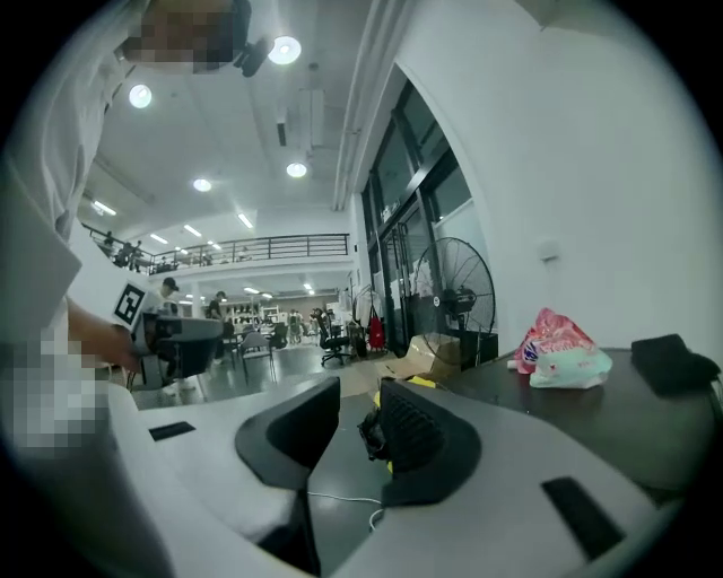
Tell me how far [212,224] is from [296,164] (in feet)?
12.061

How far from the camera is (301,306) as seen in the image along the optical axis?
17.274ft

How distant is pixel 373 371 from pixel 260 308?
4215mm

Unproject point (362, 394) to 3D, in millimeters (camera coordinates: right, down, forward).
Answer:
(-10, 1257, 1927)

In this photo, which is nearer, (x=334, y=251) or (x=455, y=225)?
(x=455, y=225)

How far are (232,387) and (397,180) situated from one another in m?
4.614

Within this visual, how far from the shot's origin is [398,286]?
297.4 centimetres

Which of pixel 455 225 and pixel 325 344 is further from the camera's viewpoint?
pixel 325 344

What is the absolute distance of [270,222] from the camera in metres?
4.977

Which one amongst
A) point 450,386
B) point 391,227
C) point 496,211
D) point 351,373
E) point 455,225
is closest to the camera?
point 450,386

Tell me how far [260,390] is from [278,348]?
2827 millimetres

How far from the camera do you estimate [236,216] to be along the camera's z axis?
478.4 cm

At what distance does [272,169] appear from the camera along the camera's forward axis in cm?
373.7

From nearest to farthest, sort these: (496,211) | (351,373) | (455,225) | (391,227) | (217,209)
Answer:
(496,211) → (455,225) → (351,373) → (391,227) → (217,209)

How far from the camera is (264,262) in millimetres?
4649

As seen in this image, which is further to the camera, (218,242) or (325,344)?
(218,242)

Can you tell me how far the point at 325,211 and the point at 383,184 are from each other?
2.598 meters

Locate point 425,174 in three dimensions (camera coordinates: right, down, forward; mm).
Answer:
(773, -1468, 1797)

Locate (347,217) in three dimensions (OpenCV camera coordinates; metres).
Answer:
(-0.531, -2.597, 5.562)

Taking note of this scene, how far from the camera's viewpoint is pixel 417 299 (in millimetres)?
2505

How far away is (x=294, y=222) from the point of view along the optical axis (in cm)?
514.3

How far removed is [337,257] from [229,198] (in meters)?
4.016

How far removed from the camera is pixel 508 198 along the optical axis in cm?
75.4
